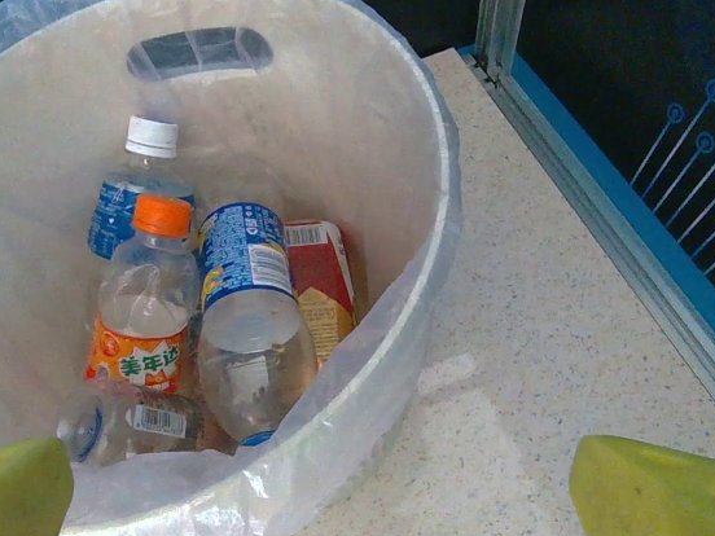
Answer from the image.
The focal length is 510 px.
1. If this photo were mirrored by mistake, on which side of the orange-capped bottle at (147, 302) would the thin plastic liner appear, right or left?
left
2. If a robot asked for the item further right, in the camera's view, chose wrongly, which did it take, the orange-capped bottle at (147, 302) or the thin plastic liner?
the orange-capped bottle
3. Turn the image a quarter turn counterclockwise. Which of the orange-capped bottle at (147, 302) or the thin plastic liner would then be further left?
the thin plastic liner
